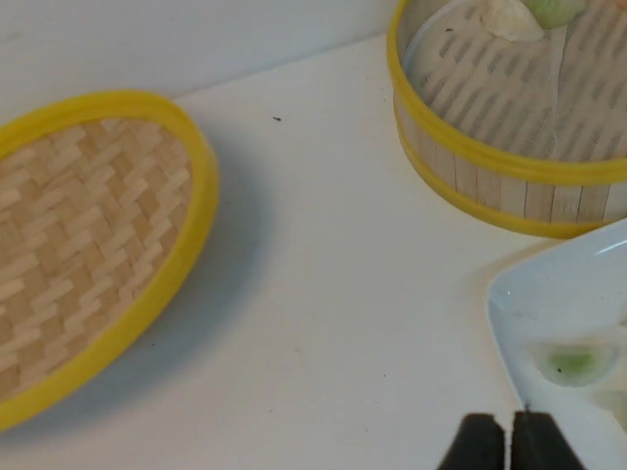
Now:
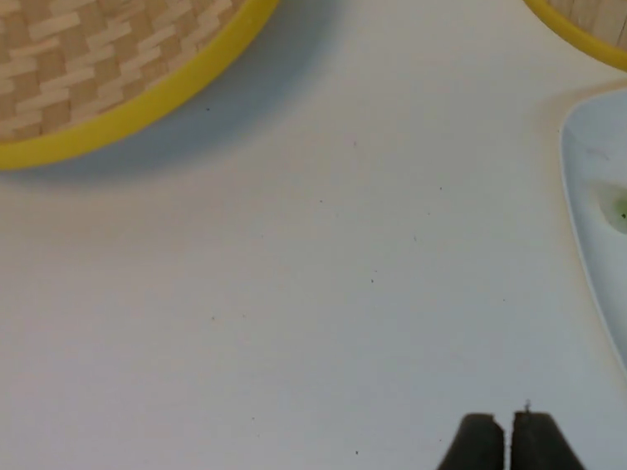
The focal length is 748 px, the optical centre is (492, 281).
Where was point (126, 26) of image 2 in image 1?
[68, 283]
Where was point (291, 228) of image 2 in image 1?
[244, 444]
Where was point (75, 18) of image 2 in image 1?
[19, 284]
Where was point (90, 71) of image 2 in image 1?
[36, 332]
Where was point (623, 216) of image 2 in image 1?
[559, 370]
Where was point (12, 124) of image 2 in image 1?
out of view
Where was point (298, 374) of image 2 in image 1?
out of view
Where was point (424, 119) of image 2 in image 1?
[359, 315]
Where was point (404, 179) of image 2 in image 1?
[348, 375]
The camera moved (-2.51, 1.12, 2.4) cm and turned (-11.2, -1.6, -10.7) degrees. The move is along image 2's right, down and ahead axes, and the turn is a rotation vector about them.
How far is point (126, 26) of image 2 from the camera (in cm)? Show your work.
In image 1: (68, 283)
Lens distortion: small
Corrected for the turn = (68, 283) rotated by (11.2, 1.6, 10.7) degrees = (104, 58)
Disparity in y = 58 − 26 = 32 px
Pixels from centre = 58 − 281 = -223 px
Depth = (focal length × move down − pixels from centre × move ahead) / disparity = (748 × 1.12 − (-223) × 2.4) / 32 = (837.76 − (-535.2)) / 32 = 1372.96 / 32 = 42.9 cm
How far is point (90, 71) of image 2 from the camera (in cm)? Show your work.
In image 1: (36, 332)
Lens distortion: small
Corrected for the turn = (36, 332) rotated by (11.2, 1.6, 10.7) degrees = (69, 102)
Disparity in y = 102 − 71 = 31 px
Pixels from centre = 102 − 281 = -179 px
Depth = (focal length × move down − pixels from centre × move ahead) / disparity = (748 × 1.12 − (-179) × 2.4) / 31 = (837.76 − (-429.6)) / 31 = 1267.36 / 31 = 40.9 cm
